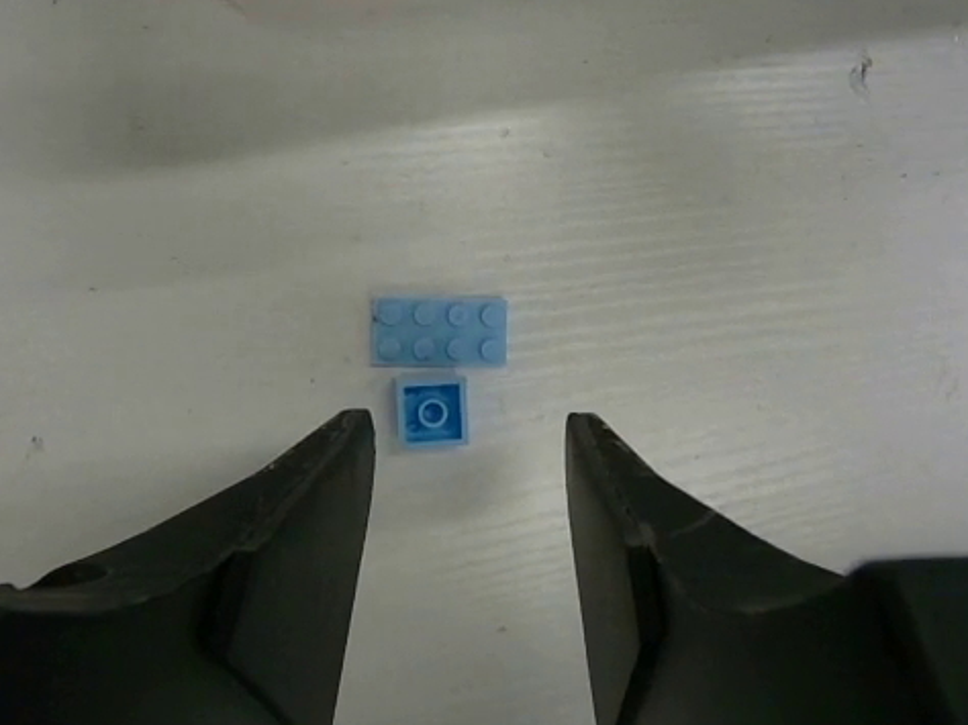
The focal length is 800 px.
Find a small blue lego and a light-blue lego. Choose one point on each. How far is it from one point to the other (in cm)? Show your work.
Small blue lego: pixel (431, 403), depth ≈ 18.6 cm
Light-blue lego: pixel (417, 331), depth ≈ 18.8 cm
Gap in the image plane ≈ 1.7 cm
Depth gap = 18.8 - 18.6 = 0.2 cm
Total distance = sqrt(gap in the image plane^2 + depth gap^2) = sqrt(1.7^2 + 0.2^2) = 1.7 cm
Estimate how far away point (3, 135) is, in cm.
17.2
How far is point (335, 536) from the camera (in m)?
0.112
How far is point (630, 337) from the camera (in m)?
0.199
